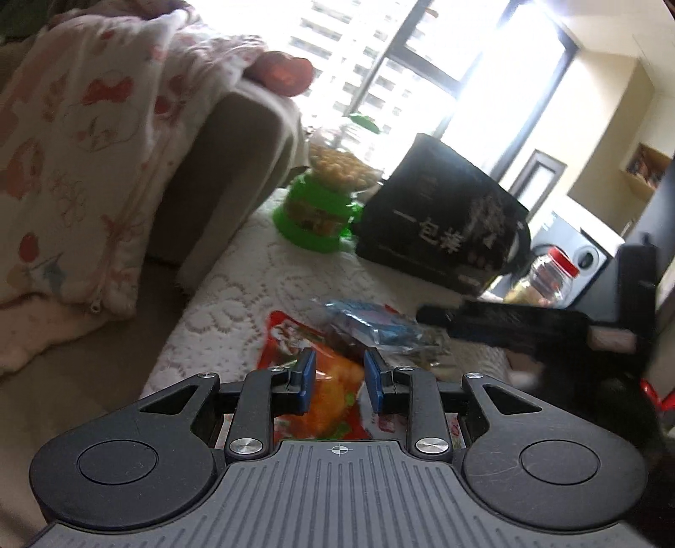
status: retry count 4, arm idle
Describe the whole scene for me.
A gripper points at a white textured cloth with shiny packets, a green-based container and a black bag with white Chinese characters on it. A sofa with a pink and white patterned cover is on the left, and a dark, blurry piece of equipment is on the right. Behind are bright windows with a tall building outside and what looks like a front-loading washer.
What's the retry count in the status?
The retry count is 4.
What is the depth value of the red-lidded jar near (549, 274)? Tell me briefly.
Looks like 0.424 metres.
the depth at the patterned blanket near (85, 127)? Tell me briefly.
Somewhere near 0.195 metres.
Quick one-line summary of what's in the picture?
A wrist-level view of a living space, with a gripper in front of snack-style packets and containers on a white cloth beside a sofa.
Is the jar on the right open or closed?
Closed, lid on
